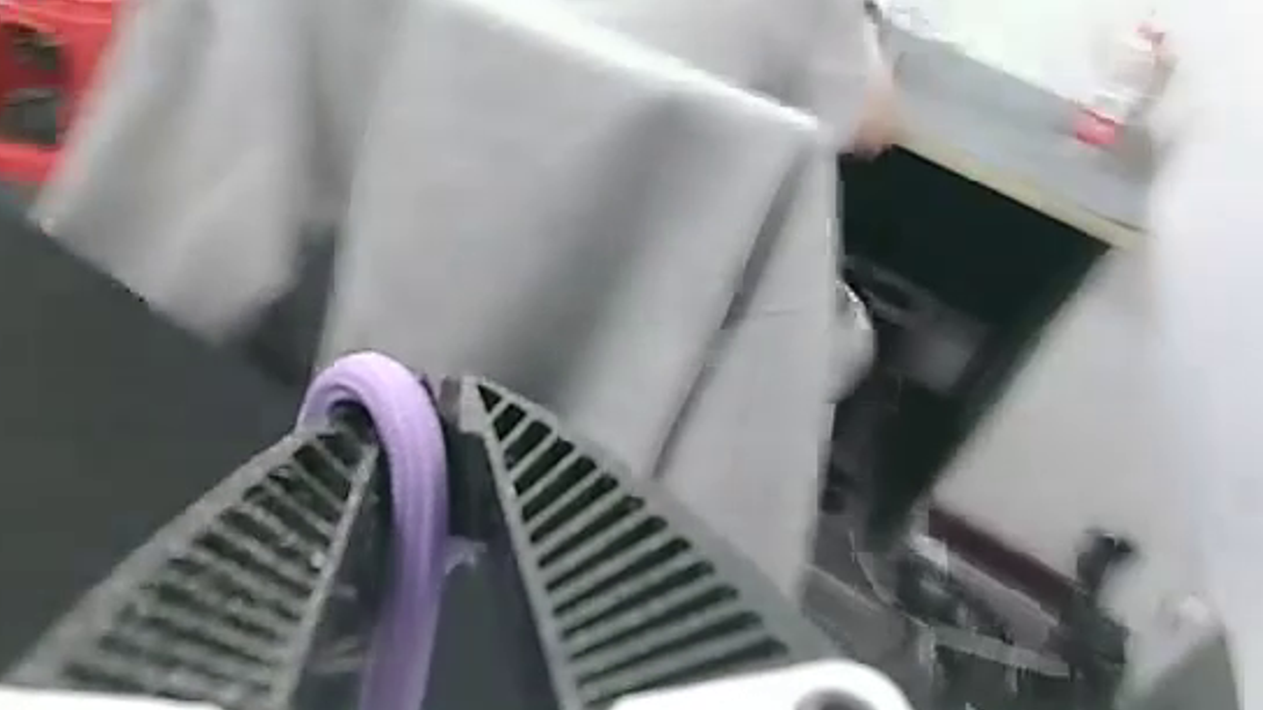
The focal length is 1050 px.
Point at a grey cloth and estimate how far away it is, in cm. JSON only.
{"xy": [569, 219], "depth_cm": 65.8}
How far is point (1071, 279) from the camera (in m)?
1.58
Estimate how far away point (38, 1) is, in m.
1.45
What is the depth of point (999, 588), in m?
1.71
